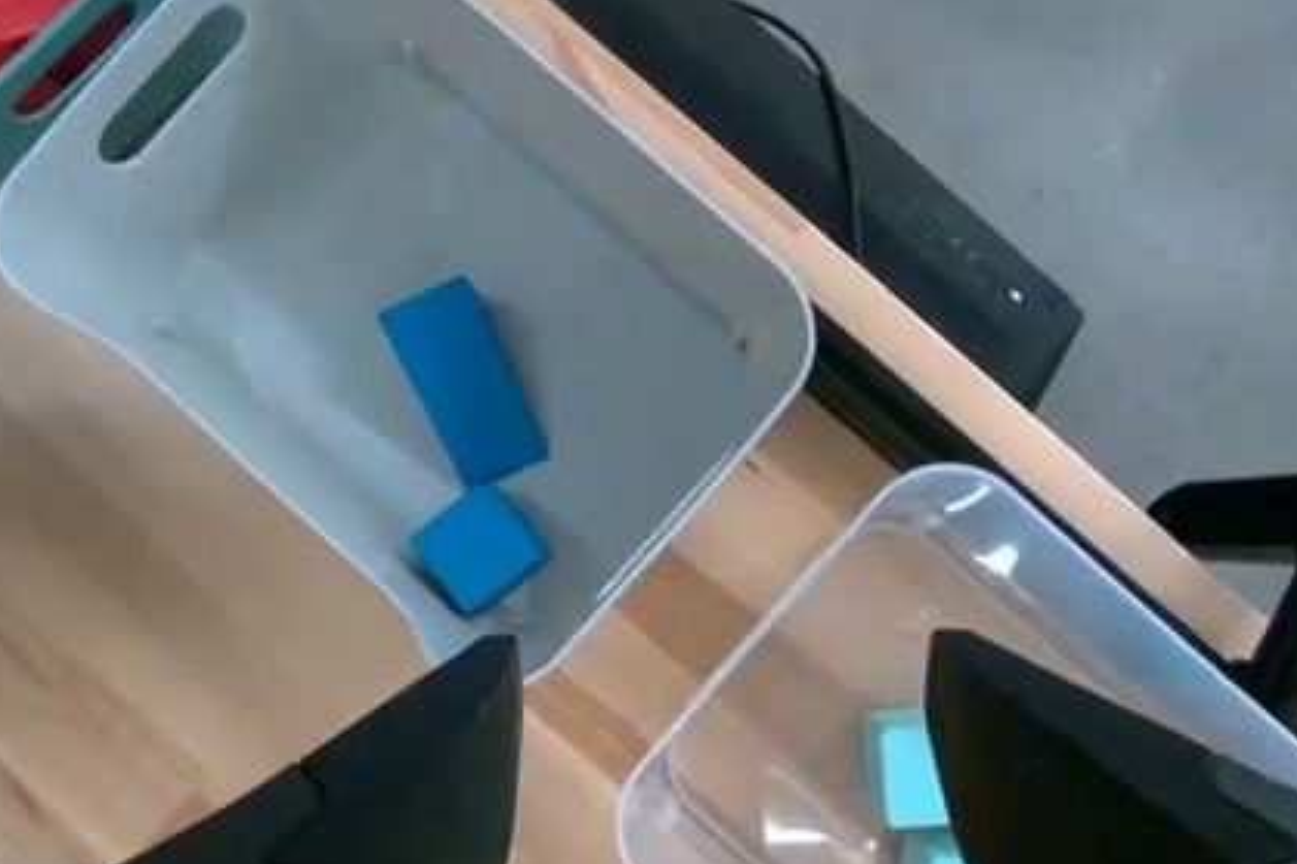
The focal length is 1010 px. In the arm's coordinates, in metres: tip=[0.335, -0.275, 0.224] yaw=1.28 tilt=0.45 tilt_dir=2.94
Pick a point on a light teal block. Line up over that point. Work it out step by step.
Light teal block: pixel (902, 775)
Where the gripper would land: (704, 619)
Gap right in the image: about 0.058 m
Gap up in the image: about -0.046 m
Image right, in the arm's axes = (cos(yaw), sin(yaw)) = (cos(1.28), sin(1.28)) = (0.287, 0.958)
Image up, in the arm's axes = (-sin(yaw), cos(yaw)) = (-0.958, 0.287)
Move = gap right * image right + gap up * image up = 0.058 * (0.287, 0.958) + (-0.046) * (-0.958, 0.287) = (0.061, 0.042) m
Target = tip + move = (0.335, -0.275) + (0.061, 0.042) = (0.396, -0.233) m
Length of the move = sqrt(0.061^2 + 0.042^2) = 0.074 m
Lined up before moving (within 0.02 m)? 0.074 >= 0.02, so no
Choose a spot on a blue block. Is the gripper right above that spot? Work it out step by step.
Blue block: pixel (441, 329)
Where the gripper would land: (704, 619)
Gap right in the image: about -0.084 m
Gap up in the image: about 0.092 m
Image right, in the arm's axes = (cos(yaw), sin(yaw)) = (cos(1.28), sin(1.28)) = (0.287, 0.958)
Image up, in the arm's axes = (-sin(yaw), cos(yaw)) = (-0.958, 0.287)
Move = gap right * image right + gap up * image up = -0.084 * (0.287, 0.958) + 0.092 * (-0.958, 0.287) = (-0.112, -0.054) m
Target = tip + move = (0.335, -0.275) + (-0.112, -0.054) = (0.223, -0.329) m
Length of the move = sqrt((-0.112)^2 + (-0.054)^2) = 0.124 m
Lined up (within 0.02 m)? 0.124 >= 0.02, so no
